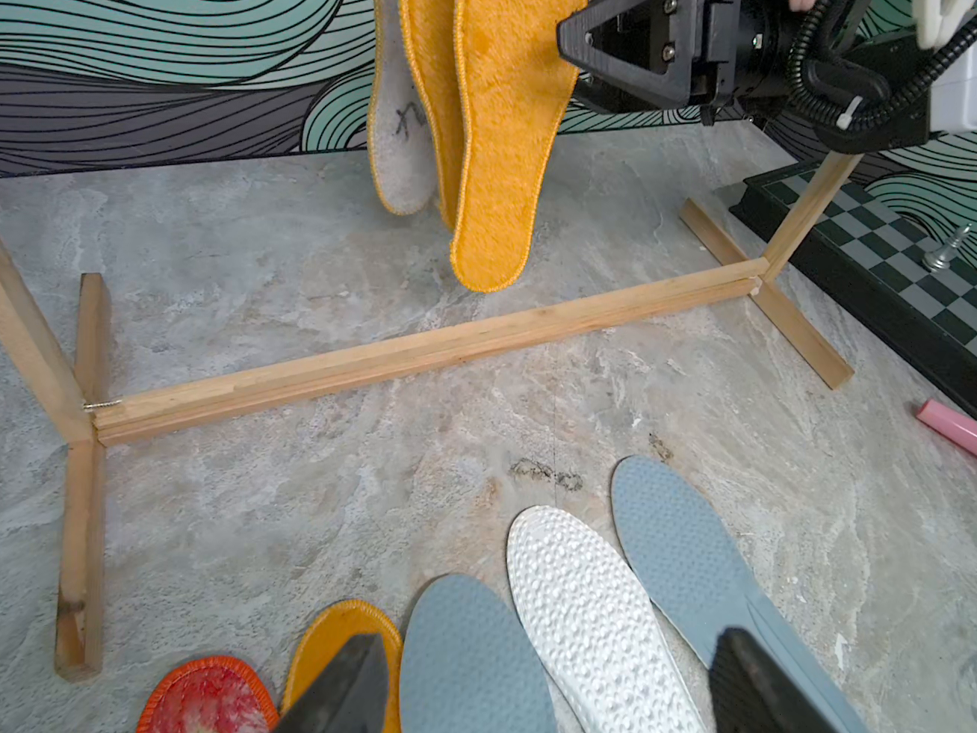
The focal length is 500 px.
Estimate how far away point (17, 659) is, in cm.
25.6
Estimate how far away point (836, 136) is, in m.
0.325
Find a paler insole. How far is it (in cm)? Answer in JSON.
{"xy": [477, 714], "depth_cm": 28.0}
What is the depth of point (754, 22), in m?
0.296
